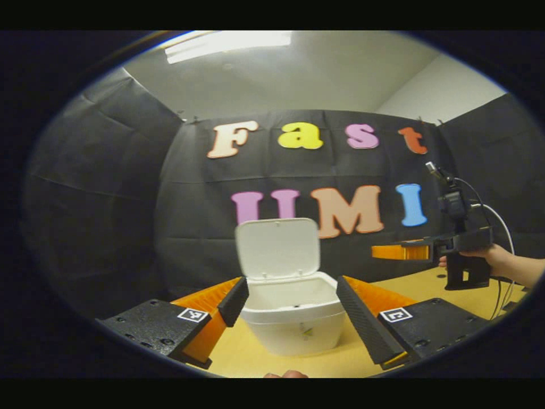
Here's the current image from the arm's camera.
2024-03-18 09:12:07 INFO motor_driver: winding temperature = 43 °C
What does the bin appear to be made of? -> It appears to be plastic.
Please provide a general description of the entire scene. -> A white bin with its lid raised stands on a light yellow tabletop, between the black and orange jaws of a gripper. Colourful letters reading "Fast UMI" are displayed on a black backdrop behind it. On the right, a person's hand holds another black and orange gripper device with cables attached.
Depth check: which is nearer the camera, the white bin at (295, 318) or the spot at (207, 224)? -> the white bin at (295, 318)
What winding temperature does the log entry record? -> The log entry records a winding temperature of 43 °C.
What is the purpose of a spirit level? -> A spirit level is used to check whether a surface is truly horizontal or vertical.
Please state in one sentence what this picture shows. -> The picture shows a wide-angle view from a gripper facing an open white bin on a table, with a hand-held gripper device at the right and colourful lettering on a dark backdrop.
